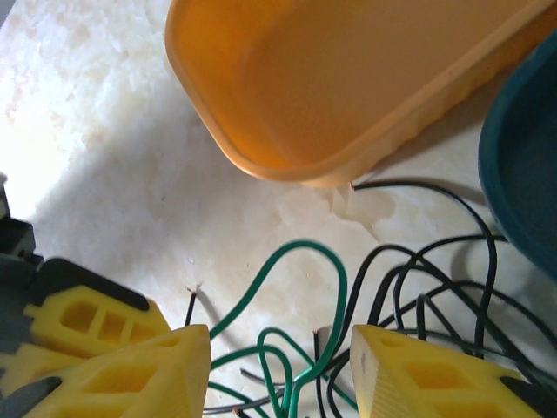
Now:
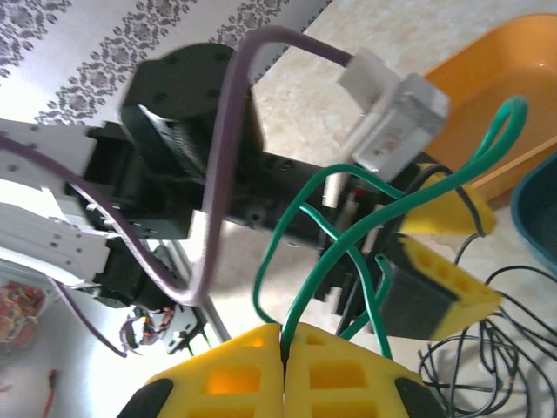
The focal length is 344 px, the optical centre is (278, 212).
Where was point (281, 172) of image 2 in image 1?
moved
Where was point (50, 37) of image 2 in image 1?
out of view
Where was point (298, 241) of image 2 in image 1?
moved
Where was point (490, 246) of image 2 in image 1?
[429, 216]
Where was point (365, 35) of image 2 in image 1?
out of view
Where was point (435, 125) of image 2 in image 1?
moved
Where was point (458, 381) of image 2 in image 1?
out of view
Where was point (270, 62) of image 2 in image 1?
out of view
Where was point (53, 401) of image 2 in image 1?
out of view
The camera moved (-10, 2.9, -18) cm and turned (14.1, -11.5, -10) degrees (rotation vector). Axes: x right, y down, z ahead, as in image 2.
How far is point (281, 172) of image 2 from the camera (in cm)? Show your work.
In image 1: it moved, so can't triangulate
Depth ~ 22.1 cm
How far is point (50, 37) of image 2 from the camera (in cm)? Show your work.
In image 1: out of view, so can't triangulate
Depth ~ 55.6 cm
